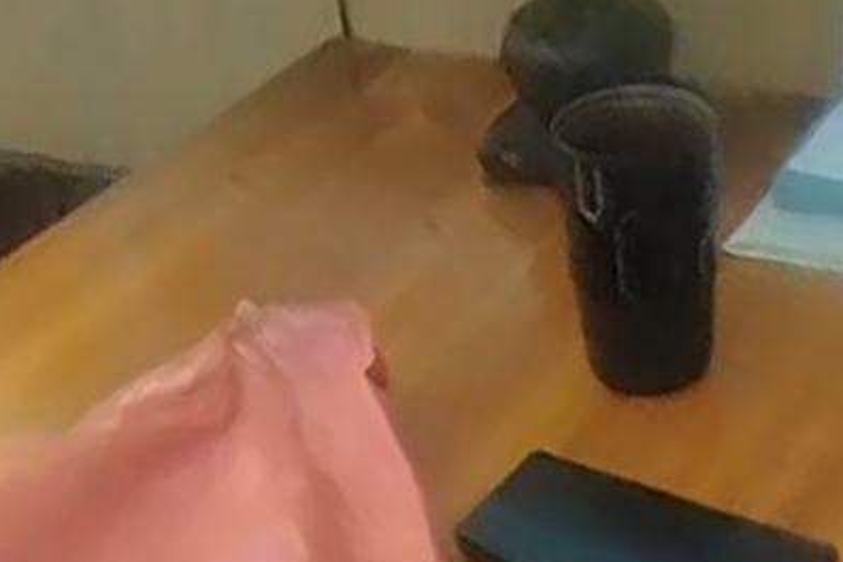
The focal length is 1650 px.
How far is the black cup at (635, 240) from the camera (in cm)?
86.3
